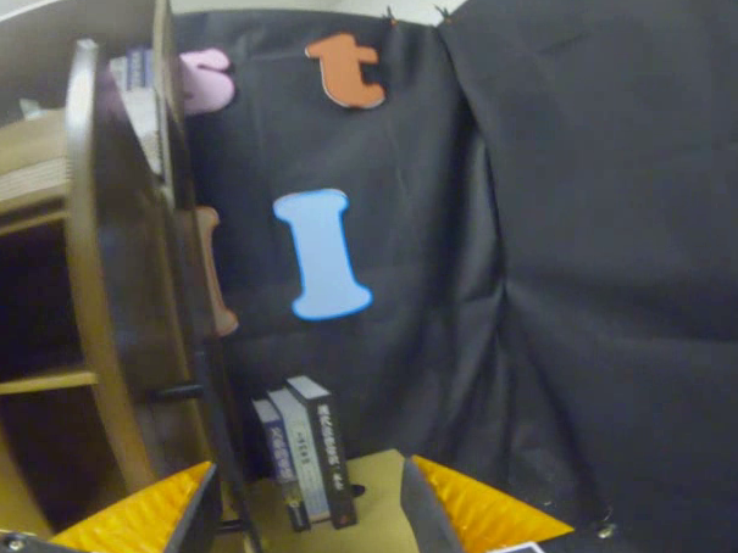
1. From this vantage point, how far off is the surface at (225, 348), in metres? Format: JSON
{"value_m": 0.753}
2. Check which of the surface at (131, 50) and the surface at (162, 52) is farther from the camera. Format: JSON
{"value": "surface at (131, 50)"}
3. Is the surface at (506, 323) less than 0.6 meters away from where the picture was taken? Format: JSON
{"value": false}
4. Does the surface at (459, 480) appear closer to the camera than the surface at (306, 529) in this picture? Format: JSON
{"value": true}
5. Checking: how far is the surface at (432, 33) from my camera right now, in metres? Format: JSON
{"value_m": 1.032}
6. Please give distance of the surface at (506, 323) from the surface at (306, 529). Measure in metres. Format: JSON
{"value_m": 0.715}
